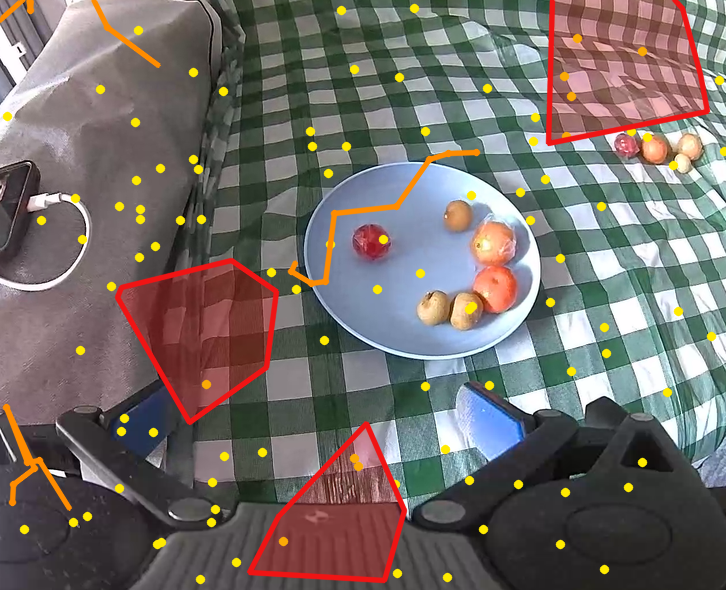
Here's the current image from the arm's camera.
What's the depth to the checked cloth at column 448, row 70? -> roughly 508 millimeters
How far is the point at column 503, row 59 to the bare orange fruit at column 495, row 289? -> roughly 396 millimeters
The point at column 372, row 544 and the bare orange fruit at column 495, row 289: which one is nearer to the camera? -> the point at column 372, row 544
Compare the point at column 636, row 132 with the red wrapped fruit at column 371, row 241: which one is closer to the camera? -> the red wrapped fruit at column 371, row 241
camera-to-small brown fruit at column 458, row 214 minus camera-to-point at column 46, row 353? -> roughly 180 millimeters
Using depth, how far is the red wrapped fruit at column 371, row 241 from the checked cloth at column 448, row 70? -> roughly 321 millimeters
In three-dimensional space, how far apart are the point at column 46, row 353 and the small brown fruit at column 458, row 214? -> roughly 333 millimeters
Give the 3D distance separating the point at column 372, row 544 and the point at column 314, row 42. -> roughly 638 millimeters
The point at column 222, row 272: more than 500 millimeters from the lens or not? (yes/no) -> no
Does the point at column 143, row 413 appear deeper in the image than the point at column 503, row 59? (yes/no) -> no
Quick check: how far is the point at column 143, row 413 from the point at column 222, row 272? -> roughly 257 millimeters
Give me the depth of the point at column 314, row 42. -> roughly 545 millimeters
